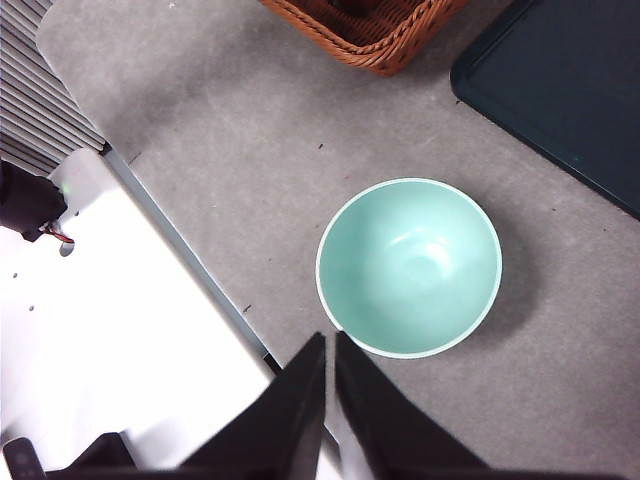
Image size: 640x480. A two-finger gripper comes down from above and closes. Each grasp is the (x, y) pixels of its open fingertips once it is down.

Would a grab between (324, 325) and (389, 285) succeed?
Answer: Yes

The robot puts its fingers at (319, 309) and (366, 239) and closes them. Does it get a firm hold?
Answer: No

